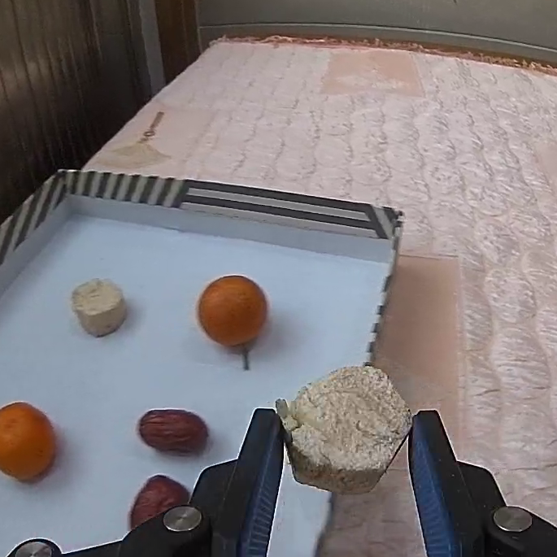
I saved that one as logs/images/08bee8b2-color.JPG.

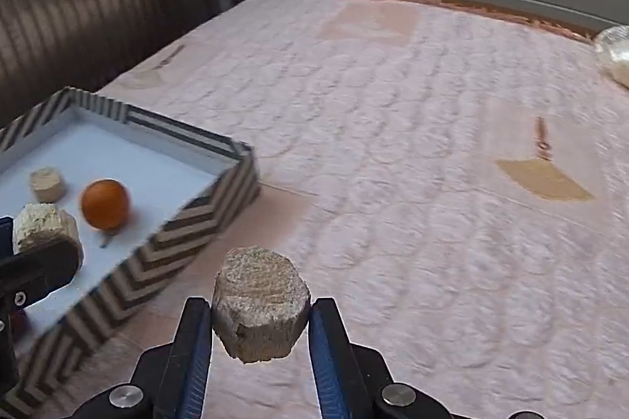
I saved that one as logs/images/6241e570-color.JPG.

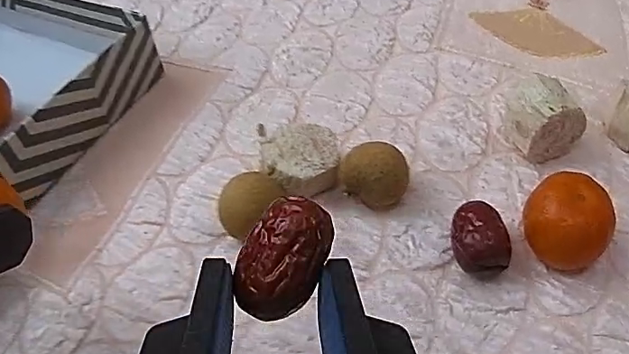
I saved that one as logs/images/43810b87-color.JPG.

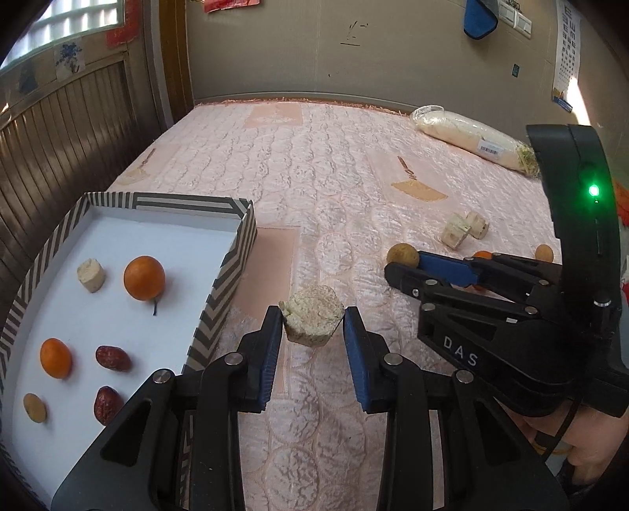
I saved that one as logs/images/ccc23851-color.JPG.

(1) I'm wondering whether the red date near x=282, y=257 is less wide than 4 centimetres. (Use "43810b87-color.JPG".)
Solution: yes
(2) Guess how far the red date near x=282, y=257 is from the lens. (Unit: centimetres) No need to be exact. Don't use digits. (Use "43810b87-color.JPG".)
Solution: eleven centimetres
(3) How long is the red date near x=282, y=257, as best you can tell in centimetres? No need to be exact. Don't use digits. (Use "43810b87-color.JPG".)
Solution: three centimetres
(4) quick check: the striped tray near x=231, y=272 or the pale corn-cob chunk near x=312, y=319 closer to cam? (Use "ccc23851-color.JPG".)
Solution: the pale corn-cob chunk
